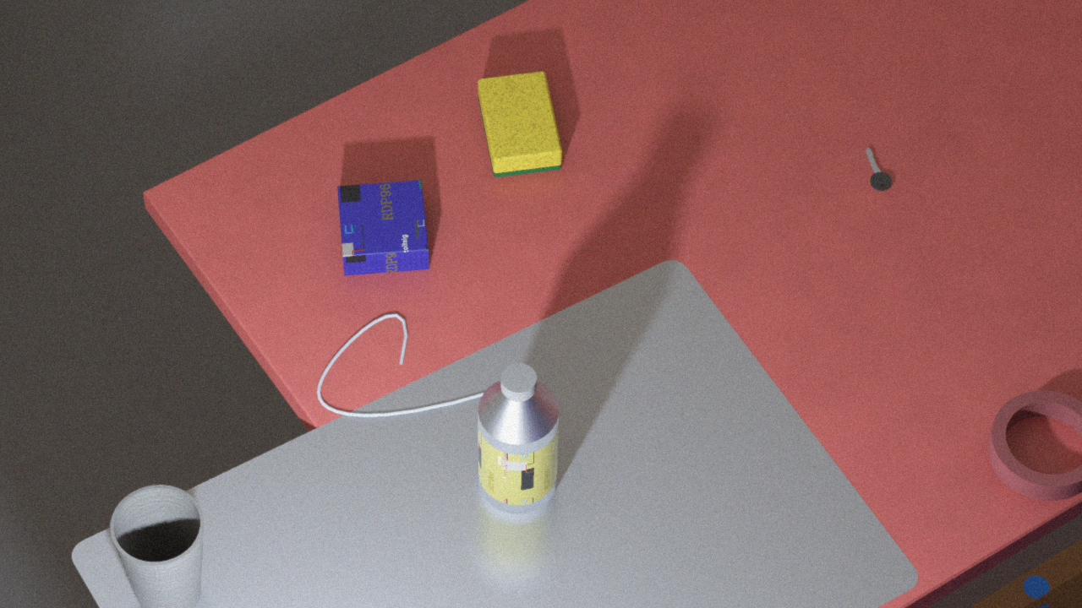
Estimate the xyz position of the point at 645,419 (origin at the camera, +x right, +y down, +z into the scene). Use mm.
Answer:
(93, 103, 2739)

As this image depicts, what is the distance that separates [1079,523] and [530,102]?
3.766 feet

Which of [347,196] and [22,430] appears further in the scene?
[22,430]

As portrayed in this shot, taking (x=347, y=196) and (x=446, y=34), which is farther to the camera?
(x=446, y=34)

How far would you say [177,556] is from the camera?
8.624 feet

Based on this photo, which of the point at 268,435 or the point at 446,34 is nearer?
the point at 268,435

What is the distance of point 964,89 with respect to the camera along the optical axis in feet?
9.711

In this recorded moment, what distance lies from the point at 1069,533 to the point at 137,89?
53.60 inches

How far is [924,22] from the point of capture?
3008 millimetres

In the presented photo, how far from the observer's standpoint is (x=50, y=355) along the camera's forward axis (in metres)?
3.846

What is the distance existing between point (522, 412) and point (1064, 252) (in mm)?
589

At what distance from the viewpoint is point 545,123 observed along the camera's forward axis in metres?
2.894

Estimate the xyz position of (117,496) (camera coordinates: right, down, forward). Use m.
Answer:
(-0.516, 0.235, 3.729)

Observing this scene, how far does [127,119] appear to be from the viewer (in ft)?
13.331

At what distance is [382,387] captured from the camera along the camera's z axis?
2755 mm

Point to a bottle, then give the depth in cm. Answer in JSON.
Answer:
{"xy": [518, 442], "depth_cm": 258.6}

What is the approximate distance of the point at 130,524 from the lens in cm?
257.4

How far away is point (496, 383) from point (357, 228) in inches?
11.09
